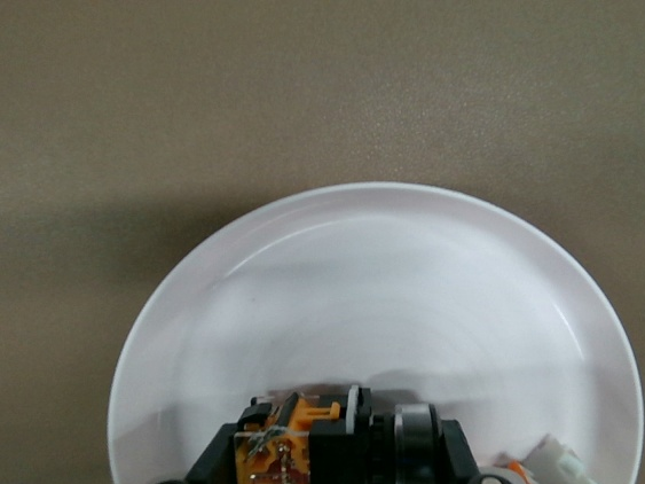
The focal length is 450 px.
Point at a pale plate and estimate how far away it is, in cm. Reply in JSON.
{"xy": [416, 293], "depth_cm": 15.2}
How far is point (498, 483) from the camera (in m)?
0.11
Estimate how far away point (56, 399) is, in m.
0.16
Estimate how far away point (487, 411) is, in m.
0.16
